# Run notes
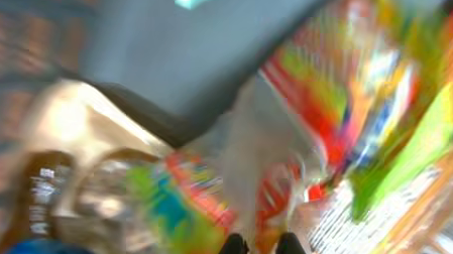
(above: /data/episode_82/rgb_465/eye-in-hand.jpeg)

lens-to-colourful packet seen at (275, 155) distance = 5.7 inches
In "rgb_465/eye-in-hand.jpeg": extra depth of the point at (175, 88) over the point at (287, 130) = 1.8 inches
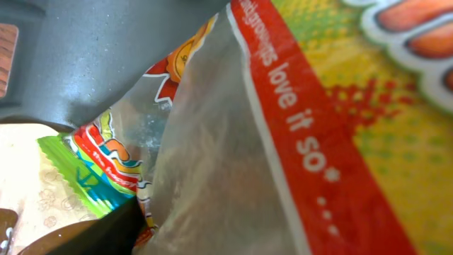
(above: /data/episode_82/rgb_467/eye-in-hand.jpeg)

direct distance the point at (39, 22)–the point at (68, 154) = 2.0 inches
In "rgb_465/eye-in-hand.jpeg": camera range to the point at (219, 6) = 6.9 inches
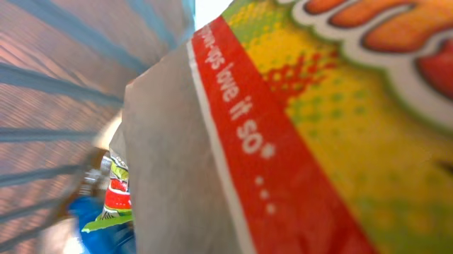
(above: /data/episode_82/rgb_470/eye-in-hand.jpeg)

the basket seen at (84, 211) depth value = 7.6 inches
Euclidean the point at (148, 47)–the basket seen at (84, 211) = 5.9 inches
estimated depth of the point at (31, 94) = 5.0 inches
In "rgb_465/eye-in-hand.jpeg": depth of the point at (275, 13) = 6.8 inches
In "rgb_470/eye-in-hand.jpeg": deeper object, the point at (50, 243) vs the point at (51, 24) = The point at (50, 243)
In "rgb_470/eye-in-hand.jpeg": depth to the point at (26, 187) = 6.6 inches
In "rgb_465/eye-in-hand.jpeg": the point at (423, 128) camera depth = 5.2 inches
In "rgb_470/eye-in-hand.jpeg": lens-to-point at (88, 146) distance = 7.8 inches
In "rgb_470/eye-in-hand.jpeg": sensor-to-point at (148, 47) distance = 7.4 inches
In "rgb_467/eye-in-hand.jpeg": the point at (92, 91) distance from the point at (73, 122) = 0.6 inches
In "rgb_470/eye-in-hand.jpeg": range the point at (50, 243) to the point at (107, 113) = 5.6 inches
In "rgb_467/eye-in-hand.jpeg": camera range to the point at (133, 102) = 3.6 inches
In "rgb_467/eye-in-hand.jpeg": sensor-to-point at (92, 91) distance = 3.6 inches
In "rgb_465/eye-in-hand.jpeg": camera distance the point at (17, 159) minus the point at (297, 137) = 1.3 inches
